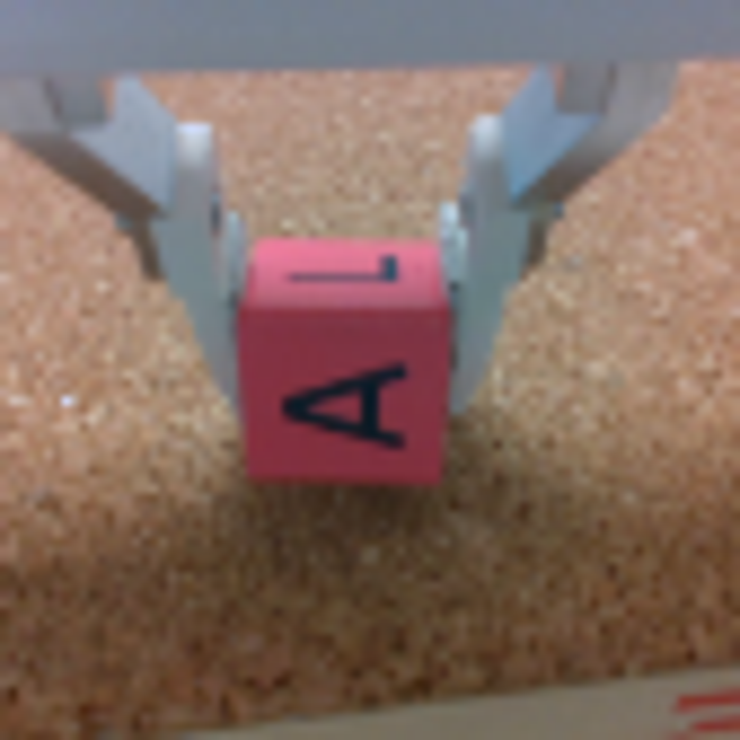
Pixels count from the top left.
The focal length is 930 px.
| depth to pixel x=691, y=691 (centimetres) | 15 |
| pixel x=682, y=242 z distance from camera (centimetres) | 24 |
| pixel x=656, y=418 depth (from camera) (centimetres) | 19 |
